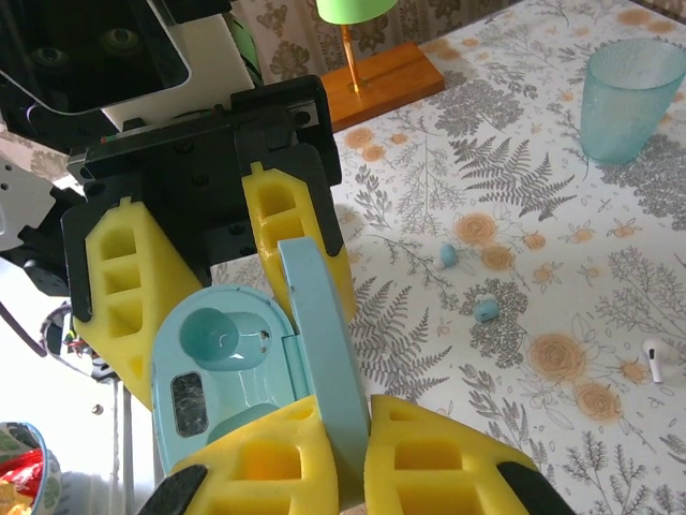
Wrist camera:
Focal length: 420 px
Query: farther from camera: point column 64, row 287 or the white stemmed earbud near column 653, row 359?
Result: point column 64, row 287
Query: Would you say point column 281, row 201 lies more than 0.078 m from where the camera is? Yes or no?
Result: yes
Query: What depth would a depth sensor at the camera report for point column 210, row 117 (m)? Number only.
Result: 0.150
